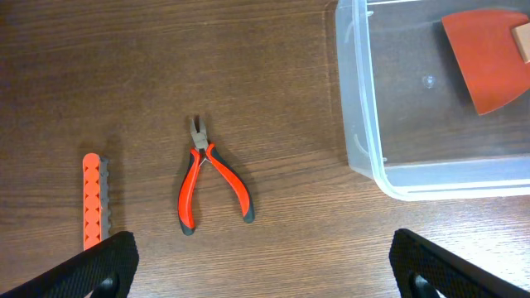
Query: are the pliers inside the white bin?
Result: no, they're on the table
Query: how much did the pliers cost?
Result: Can't tell the price of the pliers from a photo.
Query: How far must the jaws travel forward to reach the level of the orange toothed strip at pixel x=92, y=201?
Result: 12.7cm.
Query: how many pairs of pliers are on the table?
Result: one
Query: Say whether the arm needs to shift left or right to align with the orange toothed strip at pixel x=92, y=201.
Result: Left.
